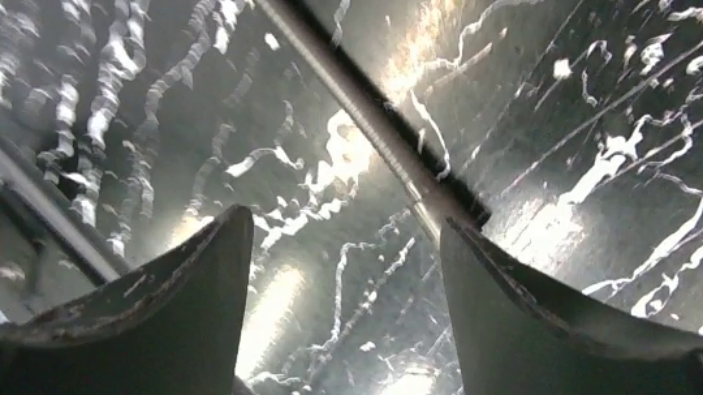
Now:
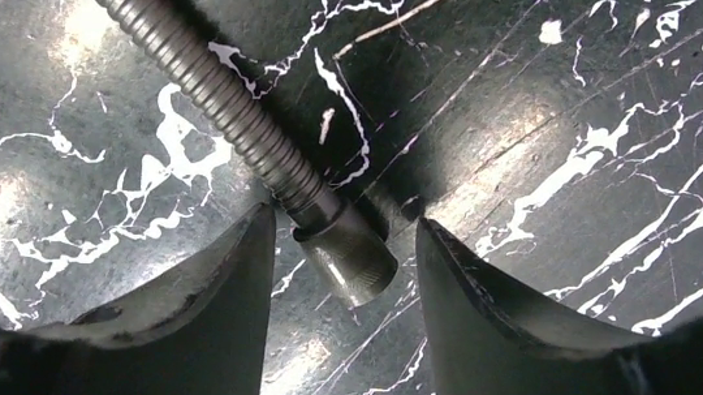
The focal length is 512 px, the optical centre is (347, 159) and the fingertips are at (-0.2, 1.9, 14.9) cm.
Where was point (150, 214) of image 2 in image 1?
[323, 201]
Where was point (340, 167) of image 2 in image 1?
[432, 168]
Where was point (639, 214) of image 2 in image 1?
[673, 211]
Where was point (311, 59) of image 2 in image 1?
[410, 96]
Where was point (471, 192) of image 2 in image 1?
[524, 189]
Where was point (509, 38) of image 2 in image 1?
[532, 74]
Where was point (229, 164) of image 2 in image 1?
[369, 169]
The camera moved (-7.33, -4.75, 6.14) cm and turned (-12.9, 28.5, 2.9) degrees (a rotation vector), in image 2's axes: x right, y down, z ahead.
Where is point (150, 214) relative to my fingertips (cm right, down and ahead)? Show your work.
In image 1: (323, 201)
Lens distortion: small
Corrected for the turn = (323, 201) rotated by (12.9, -28.5, -2.9) degrees = (34, 89)
Shift in y = 89 - 214 = -125 px
Pixels from centre = 89 - 159 = -70 px
Depth = (focal length * move down - pixels from centre * move ahead) / shift = (512 * (-4.75) - (-70) * 6.14) / (-125) = (-2432 - (-429.8)) / (-125) = -2002.2 / (-125) = 16.0 cm
Right of the camera = (x - centre x) * depth / focal length = (150 - 347) * 16.0 / 512 = -6.2 cm
Down from the camera = (y - centre y) * depth / focal length = (214 - 159) * 16.0 / 512 = 1.7 cm
From the fingertips = (right, down, depth) - fingertips = (-6.2, 1.7, 16.0) - (-0.2, 1.9, 14.9) = (-6.0, -0.2, 1.1) cm
Between the fingers? no
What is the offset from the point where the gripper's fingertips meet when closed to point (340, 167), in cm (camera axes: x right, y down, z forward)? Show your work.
In image 1: (432, 168)
Lens distortion: small
Corrected for the turn = (432, 168) rotated by (12.9, -28.5, -2.9) degrees = (165, 49)
Shift in x = 165 - 340 = -175 px
Pixels from centre = 165 - 347 = -182 px
Depth = (focal length * move right - pixels from centre * move ahead) / shift = (512 * (-7.33) - (-182) * 6.14) / (-175) = (-3752.96 - (-1117.48)) / (-175) = -2635.48 / (-175) = 15.1 cm
Right of the camera = (x - centre x) * depth / focal length = (340 - 347) * 15.1 / 512 = -0.2 cm
Down from the camera = (y - centre y) * depth / focal length = (167 - 159) * 15.1 / 512 = 0.2 cm
From the fingertips = (right, down, depth) - fingertips = (-0.2, 0.2, 15.1) - (-0.2, 1.9, 14.9) = (0.0, -1.7, 0.2) cm
Between the fingers? maybe
